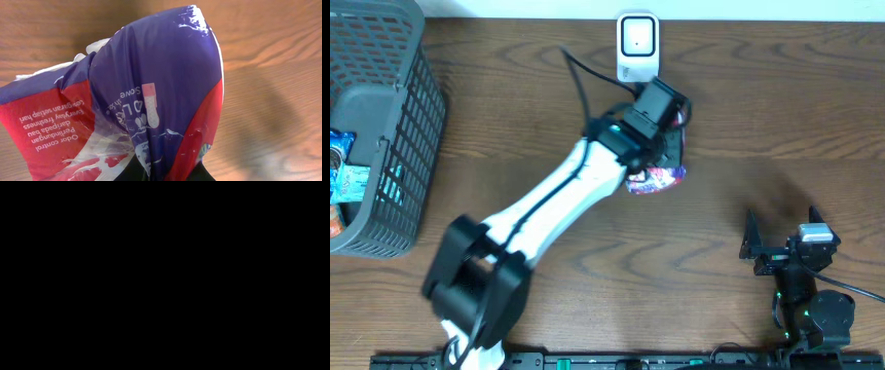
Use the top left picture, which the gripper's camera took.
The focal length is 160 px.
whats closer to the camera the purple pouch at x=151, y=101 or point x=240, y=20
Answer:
purple pouch at x=151, y=101
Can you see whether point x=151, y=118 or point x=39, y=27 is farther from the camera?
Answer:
point x=39, y=27
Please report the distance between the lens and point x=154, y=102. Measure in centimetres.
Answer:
6.4
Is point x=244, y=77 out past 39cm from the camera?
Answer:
no
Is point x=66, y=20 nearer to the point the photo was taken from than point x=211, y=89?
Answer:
no
